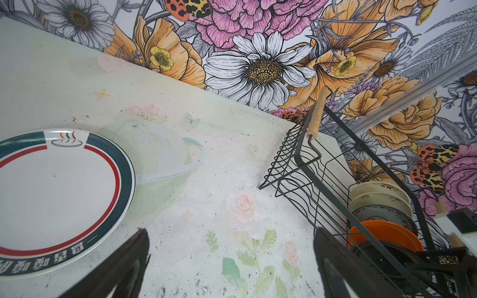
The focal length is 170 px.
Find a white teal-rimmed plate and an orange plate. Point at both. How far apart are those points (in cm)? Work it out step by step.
White teal-rimmed plate: pixel (67, 172), depth ≈ 24.6 cm
Orange plate: pixel (386, 231), depth ≈ 41.7 cm
Gap across the image ≈ 64.8 cm
Depth gap = 41.7 − 24.6 = 17.1 cm
Straight-line distance = √(gap across the image² + depth gap²) = √(64.8² + 17.1²) = 67.0 cm
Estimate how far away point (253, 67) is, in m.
0.487
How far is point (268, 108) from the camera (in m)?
0.630
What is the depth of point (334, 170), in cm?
66.7
